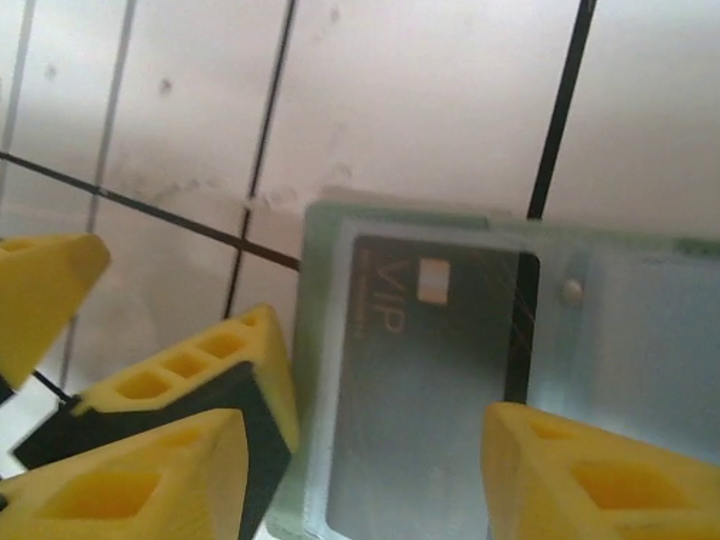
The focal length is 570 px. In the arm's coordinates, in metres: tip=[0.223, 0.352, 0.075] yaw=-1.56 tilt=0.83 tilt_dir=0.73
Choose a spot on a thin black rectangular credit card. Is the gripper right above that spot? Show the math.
Thin black rectangular credit card: at (430, 305)
Going straight down, the gripper lands at: (496, 390)
Error right in the image ≈ -0.016 m
Error up in the image ≈ 0.021 m
Image right, in the arm's axes = (cos(yaw), sin(yaw)) = (cos(-1.56), sin(-1.56)) = (0.011, -1.000)
Image up, in the arm's axes = (-sin(yaw), cos(yaw)) = (1.000, 0.011)
Move = error right × image right + error up × image up = -0.016 × (0.011, -1.000) + 0.021 × (1.000, 0.011) = (0.021, 0.016) m
New position = tip + move = (0.223, 0.352) + (0.021, 0.016) = (0.244, 0.368) m
Distance to move = √(0.021² + 0.016²) = 0.026 m
Lined up (within 0.02 m)? 0.026 ≥ 0.02, so no
